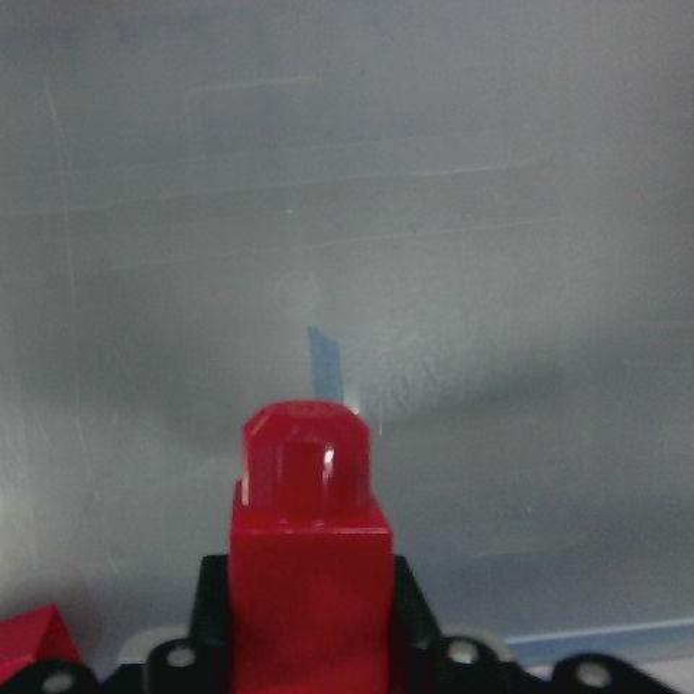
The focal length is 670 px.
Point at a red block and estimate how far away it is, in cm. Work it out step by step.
Pixel: (310, 542)
Edges: (230, 547), (391, 547)
Apparent size = 391 - 230 = 161 px
Physical size: about 3.1 cm
Distance from the camera = focal length * physical size / apparent size = 670 * 3.1 / 161 = 12.9 cm
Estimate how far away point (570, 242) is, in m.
0.220
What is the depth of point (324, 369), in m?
0.223
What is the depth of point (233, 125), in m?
0.210
